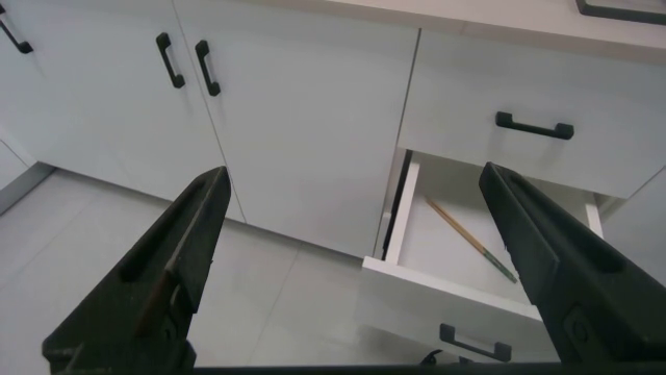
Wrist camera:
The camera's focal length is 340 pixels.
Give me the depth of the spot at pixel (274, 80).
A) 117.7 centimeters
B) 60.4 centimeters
B)
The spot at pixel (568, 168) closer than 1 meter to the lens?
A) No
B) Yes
B)
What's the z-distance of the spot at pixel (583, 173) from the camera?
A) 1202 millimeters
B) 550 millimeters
B)
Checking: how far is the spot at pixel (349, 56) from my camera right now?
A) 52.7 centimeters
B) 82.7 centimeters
A)
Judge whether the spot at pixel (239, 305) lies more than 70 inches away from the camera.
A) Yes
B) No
B)
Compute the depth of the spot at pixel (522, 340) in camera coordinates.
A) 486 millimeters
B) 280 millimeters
A)
